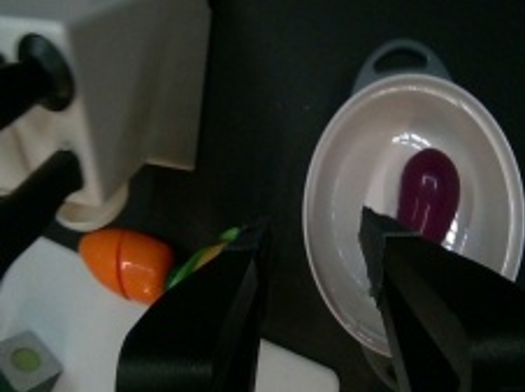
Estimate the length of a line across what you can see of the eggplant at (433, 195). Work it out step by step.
True size ≈ 3.2 cm
Edges: (403, 185), (458, 203)
Apparent size = √((458 - 403)² + (203 - 185)²) = 58 px
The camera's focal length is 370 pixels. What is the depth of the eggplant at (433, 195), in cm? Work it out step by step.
Distance = focal length · true size / apparent size = 370 · 3.2 / 58 = 20.4 cm
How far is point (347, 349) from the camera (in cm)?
24.0
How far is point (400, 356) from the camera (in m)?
0.111
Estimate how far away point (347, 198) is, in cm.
23.7
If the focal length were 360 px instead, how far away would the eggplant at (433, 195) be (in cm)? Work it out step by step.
Distance = focal length · true size / apparent size = 360 · 3.2 / 58 = 19.9 cm
